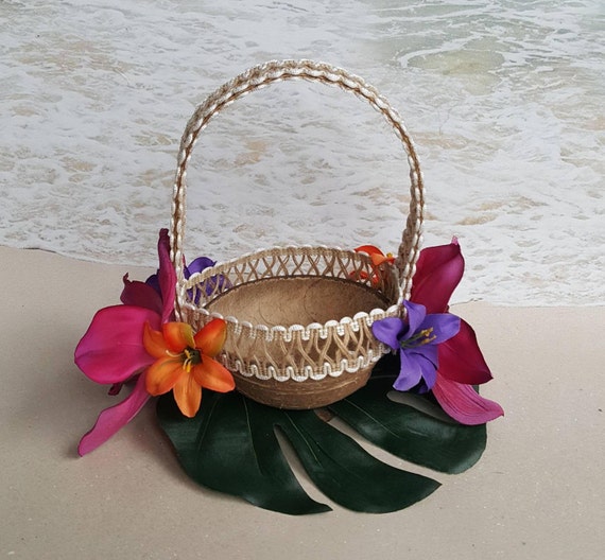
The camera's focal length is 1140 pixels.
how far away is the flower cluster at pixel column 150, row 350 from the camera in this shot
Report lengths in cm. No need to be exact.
78cm
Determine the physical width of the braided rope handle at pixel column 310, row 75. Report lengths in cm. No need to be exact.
16cm
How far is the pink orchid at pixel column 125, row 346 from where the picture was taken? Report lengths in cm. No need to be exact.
78cm
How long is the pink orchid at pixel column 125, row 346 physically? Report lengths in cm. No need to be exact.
16cm
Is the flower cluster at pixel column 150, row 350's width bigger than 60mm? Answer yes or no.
Yes
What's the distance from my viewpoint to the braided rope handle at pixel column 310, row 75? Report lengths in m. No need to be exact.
0.75m
